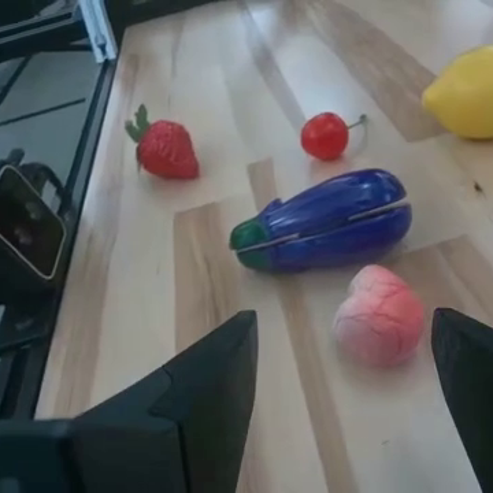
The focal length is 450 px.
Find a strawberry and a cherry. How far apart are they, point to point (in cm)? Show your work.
Strawberry: pixel (163, 151), depth ≈ 24.4 cm
Cherry: pixel (325, 129), depth ≈ 22.9 cm
Offset in the image plane ≈ 8.8 cm
Depth offset = 24.4 - 22.9 = 1.5 cm
Total distance = √(offset in the image plane² + depth offset²) = √(8.8² + 1.5²) = 8.9 cm
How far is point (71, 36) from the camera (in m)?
0.507
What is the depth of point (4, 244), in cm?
17.4
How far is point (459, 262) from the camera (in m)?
0.174
